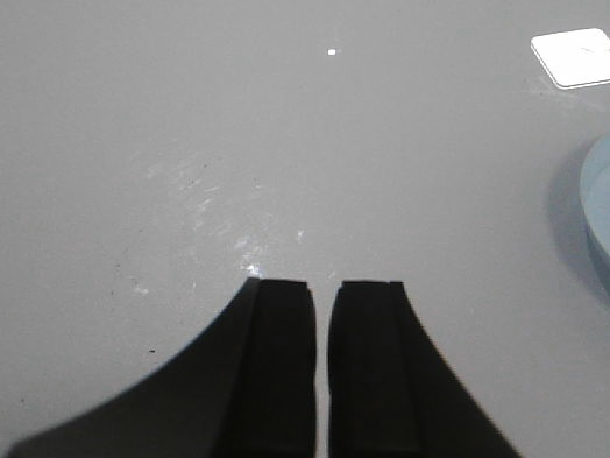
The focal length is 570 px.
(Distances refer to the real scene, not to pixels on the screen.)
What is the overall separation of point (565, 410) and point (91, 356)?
269mm

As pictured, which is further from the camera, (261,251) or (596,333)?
(261,251)

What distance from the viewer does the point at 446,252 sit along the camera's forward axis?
1.230 feet

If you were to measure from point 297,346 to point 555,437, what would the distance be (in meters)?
0.263

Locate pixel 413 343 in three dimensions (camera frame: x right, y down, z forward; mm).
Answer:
(18, 19, 95)

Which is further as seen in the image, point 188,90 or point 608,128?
point 188,90

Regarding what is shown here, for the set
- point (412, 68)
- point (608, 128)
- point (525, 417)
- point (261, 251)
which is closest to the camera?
point (525, 417)

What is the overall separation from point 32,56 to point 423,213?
397mm

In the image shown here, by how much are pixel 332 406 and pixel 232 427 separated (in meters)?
0.022

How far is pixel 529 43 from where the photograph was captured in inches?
19.60

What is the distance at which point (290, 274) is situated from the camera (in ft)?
1.230

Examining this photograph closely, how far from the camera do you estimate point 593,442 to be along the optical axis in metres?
0.300

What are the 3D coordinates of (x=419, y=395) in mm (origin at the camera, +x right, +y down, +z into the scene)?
(16, 23, 82)

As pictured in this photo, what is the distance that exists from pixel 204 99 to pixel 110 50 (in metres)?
0.124

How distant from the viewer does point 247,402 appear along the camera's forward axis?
82 mm

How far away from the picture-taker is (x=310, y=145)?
1.451 feet

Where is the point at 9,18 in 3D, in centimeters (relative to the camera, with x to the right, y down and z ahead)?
(-29.9, -21.4, 58.2)

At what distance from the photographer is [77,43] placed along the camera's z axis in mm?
546

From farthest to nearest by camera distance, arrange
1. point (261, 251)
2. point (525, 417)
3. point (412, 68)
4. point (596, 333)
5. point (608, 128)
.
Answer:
1. point (412, 68)
2. point (608, 128)
3. point (261, 251)
4. point (596, 333)
5. point (525, 417)

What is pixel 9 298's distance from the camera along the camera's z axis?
379 mm

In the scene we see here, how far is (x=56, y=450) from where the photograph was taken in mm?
66

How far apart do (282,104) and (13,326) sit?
0.253m

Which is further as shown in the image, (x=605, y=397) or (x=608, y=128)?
(x=608, y=128)
